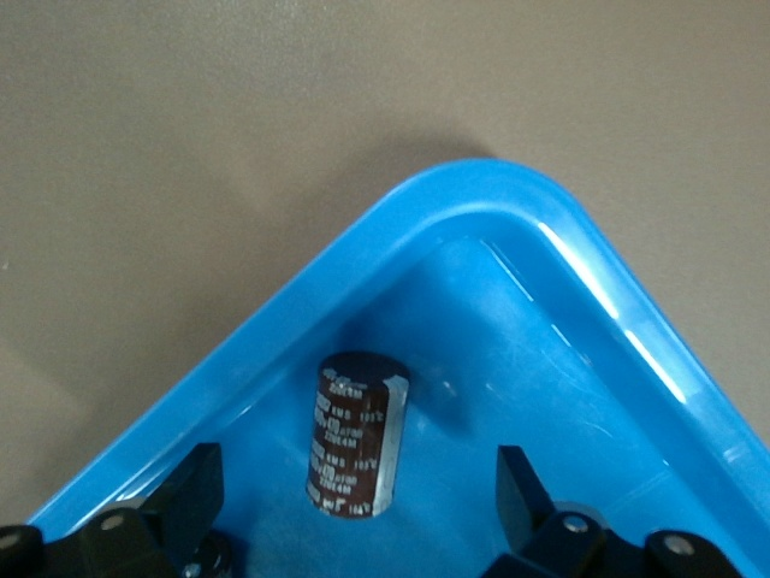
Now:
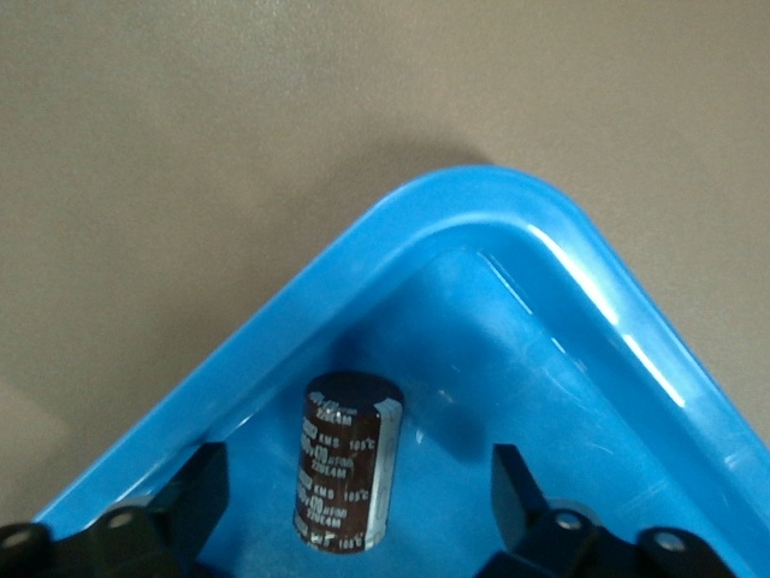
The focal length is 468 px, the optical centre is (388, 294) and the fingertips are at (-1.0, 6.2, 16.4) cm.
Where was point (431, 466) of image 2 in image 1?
[436, 440]
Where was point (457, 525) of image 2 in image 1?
[460, 498]
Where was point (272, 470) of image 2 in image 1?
[287, 441]
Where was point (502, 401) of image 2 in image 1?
[504, 381]
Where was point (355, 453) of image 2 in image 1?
[365, 424]
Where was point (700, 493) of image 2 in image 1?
[701, 485]
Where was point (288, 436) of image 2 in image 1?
[301, 411]
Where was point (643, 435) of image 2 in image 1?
[643, 424]
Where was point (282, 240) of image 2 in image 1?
[297, 227]
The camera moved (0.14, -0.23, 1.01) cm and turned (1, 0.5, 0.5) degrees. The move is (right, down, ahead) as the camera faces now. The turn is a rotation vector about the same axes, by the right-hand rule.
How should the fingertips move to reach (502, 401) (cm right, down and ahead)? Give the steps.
Same point in image 1: (504, 381)
Lens distortion: small
Without the rotation = (504, 381) rotated by (-1, -0.5, -0.5) degrees = (501, 388)
Shift in y = 388 - 401 = -13 px
Pixels from centre = 388 - 294 = 94 px
Depth = (focal length * move down - pixels from centre * move ahead) / shift = (468 * (-0.23) - 94 * 1.01) / (-13) = (-107.64 - 94.94) / (-13) = -202.58 / (-13) = 15.6 cm
Right of the camera = (x - centre x) * depth / focal length = (502 - 388) * 15.6 / 468 = 3.8 cm
Down from the camera = (y - centre y) * depth / focal length = (401 - 294) * 15.6 / 468 = 3.6 cm
Offset = (right, down, depth) - fingertips = (3.8, 3.6, 15.6) - (-1.0, 6.2, 16.4) = (4.8, -2.6, -0.8) cm
Between the fingers? no
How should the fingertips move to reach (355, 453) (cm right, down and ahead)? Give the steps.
Same point in image 1: (365, 424)
Lens distortion: small
Without the rotation = (365, 424) rotated by (-1, -0.5, -0.5) degrees = (362, 433)
Shift in y = 433 - 453 = -20 px
Pixels from centre = 433 - 294 = 139 px
Depth = (focal length * move down - pixels from centre * move ahead) / shift = (468 * (-0.23) - 139 * 1.01) / (-20) = (-107.64 - 140.39) / (-20) = -248.03 / (-20) = 12.4 cm
Right of the camera = (x - centre x) * depth / focal length = (355 - 388) * 12.4 / 468 = -0.9 cm
Down from the camera = (y - centre y) * depth / focal length = (453 - 294) * 12.4 / 468 = 4.2 cm
Offset = (right, down, depth) - fingertips = (-0.9, 4.2, 12.4) - (-1.0, 6.2, 16.4) = (0.1, -2.0, -4.0) cm
Between the fingers? no
